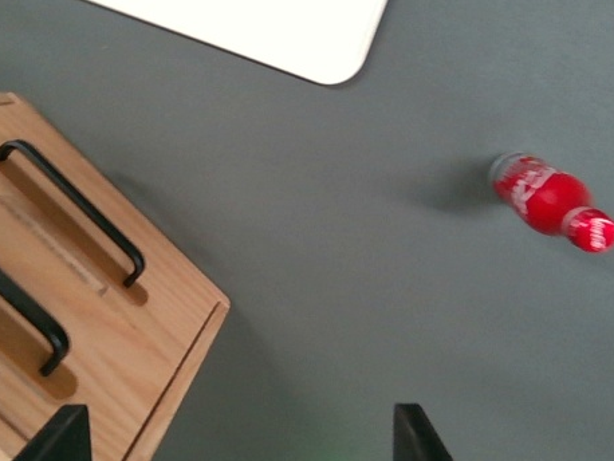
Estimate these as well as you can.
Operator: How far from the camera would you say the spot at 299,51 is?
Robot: The spot at 299,51 sits about 51.5 centimeters away.
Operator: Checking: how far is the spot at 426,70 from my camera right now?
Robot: Close to 51.6 centimeters.
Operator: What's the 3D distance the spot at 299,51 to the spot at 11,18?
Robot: approx 31.3 centimeters
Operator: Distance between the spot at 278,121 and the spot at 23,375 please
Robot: Somewhere around 34.3 centimeters.
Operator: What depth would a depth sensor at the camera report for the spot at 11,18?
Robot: About 53.0 centimeters.
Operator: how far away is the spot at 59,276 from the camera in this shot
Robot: Approximately 41.0 centimeters.
